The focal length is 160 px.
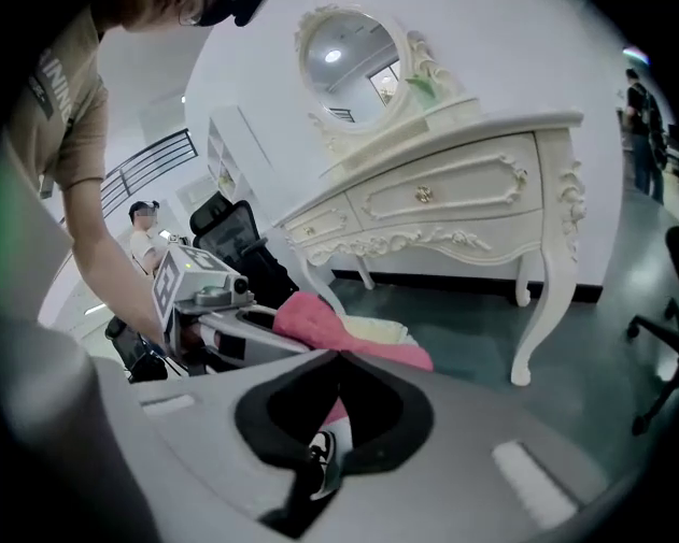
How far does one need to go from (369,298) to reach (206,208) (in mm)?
1352

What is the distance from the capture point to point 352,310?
1.18m

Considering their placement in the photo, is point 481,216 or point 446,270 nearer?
point 481,216

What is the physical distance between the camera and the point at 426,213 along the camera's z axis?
292mm

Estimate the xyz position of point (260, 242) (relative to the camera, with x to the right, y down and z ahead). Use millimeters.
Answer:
(-348, -128, 671)

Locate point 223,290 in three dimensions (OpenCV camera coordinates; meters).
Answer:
(-0.124, 0.021, 0.151)

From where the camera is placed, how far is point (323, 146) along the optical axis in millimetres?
781

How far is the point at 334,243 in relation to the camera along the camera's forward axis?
56.5cm

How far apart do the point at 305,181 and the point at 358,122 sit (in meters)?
0.60

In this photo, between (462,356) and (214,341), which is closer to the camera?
(214,341)

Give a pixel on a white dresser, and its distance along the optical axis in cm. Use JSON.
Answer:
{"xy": [447, 199], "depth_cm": 24.3}

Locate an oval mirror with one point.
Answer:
(348, 48)

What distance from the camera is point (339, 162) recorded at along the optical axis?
2.113 ft

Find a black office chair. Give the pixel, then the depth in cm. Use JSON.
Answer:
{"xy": [228, 226], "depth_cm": 97.8}

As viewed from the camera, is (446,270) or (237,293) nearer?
(237,293)

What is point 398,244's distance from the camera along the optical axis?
0.40m

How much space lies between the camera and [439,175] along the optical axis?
0.742 feet

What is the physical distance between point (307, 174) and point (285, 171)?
0.27 m

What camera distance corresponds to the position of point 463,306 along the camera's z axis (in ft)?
2.40

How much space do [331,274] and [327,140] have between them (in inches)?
47.14
